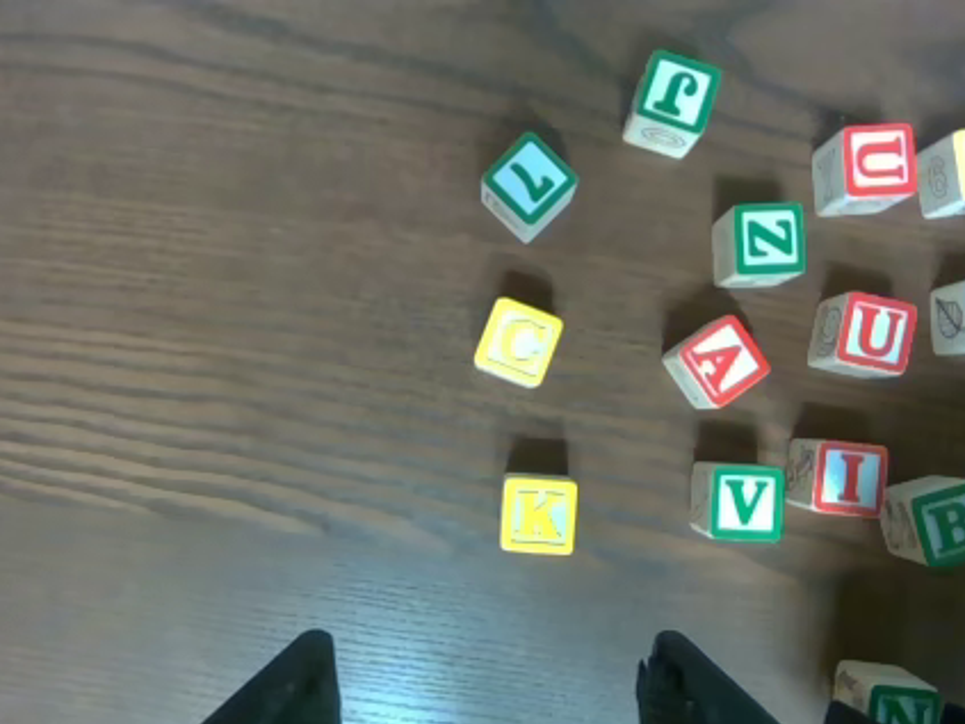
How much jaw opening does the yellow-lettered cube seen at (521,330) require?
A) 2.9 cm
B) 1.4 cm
A) 2.9 cm
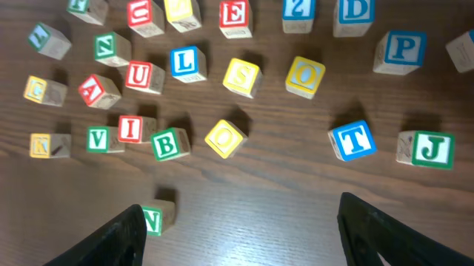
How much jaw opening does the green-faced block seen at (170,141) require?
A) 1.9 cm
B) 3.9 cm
B) 3.9 cm
